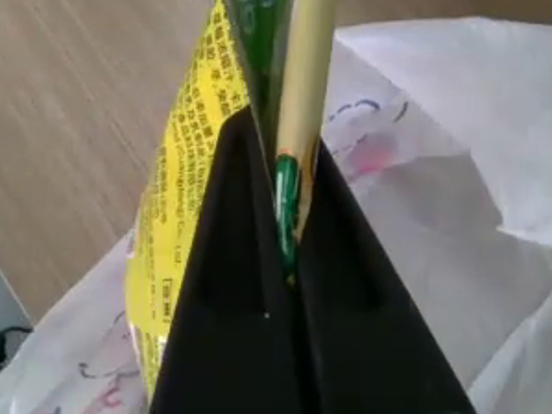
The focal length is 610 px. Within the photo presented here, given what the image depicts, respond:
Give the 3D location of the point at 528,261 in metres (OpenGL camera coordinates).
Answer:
(0.129, -0.027, -0.330)

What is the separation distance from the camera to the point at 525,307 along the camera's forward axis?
0.33 meters

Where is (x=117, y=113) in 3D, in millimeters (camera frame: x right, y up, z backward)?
(-96, 56, -353)

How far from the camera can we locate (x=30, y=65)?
1.176 ft

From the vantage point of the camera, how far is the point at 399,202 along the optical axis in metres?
0.34

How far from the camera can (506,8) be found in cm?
36.1

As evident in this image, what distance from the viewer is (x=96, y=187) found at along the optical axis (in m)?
0.35

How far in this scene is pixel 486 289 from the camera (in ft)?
1.08

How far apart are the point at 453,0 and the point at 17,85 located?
0.878 feet

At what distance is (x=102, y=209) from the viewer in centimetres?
34.7

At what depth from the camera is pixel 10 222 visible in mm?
349
